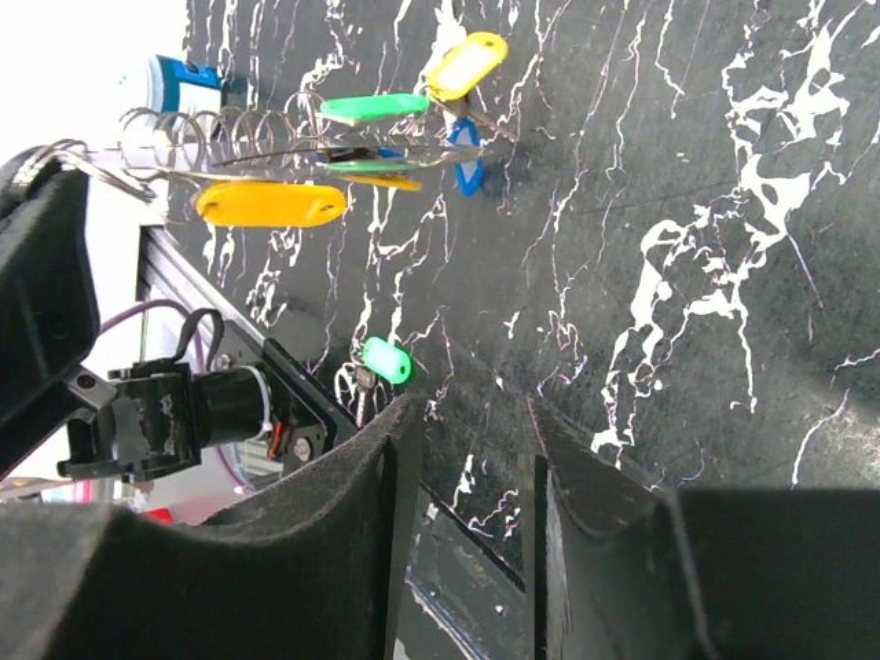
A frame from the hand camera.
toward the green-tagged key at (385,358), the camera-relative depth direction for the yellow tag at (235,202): farther
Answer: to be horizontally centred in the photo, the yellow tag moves right.
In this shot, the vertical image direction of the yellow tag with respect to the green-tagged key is up.
